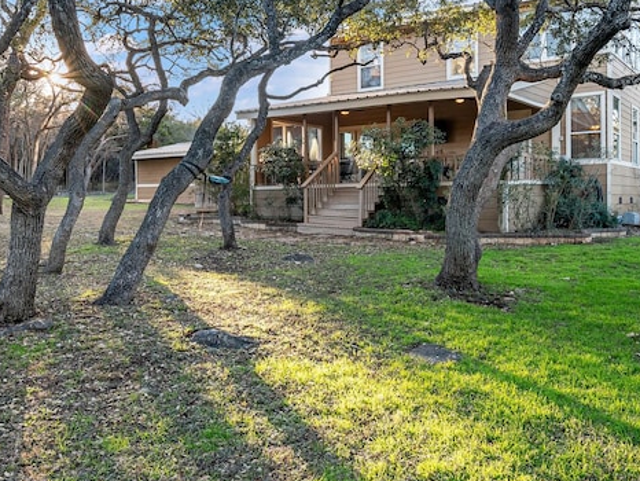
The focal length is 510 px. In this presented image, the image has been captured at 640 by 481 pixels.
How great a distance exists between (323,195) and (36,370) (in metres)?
11.4

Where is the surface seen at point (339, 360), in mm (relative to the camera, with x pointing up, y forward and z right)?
(-1017, 4422, 177)

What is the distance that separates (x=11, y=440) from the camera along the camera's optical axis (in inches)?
128

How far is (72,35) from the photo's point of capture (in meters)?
4.96

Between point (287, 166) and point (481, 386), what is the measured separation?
12.3m

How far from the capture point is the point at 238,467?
2.89 m

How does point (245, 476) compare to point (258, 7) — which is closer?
point (245, 476)

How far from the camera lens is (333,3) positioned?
1023 cm

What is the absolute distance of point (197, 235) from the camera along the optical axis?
1331 centimetres

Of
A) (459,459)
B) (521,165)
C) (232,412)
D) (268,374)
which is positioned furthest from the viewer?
(521,165)

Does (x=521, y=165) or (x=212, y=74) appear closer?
(x=212, y=74)

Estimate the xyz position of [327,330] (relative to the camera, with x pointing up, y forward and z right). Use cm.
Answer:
(-91, 529, 9)

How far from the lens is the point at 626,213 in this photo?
14.1 m

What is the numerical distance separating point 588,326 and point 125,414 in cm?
437

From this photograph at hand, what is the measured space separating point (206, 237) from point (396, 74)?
844cm

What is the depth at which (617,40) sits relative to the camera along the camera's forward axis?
326 inches

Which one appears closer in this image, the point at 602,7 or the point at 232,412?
the point at 232,412

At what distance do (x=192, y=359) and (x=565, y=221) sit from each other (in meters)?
11.1

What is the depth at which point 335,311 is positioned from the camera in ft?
19.7

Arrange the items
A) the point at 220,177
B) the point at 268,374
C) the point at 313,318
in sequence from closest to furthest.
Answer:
the point at 268,374 < the point at 313,318 < the point at 220,177

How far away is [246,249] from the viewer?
35.7 ft

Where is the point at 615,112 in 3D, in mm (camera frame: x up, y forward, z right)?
(3745, 14187, 8637)

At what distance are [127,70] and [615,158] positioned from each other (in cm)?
1277
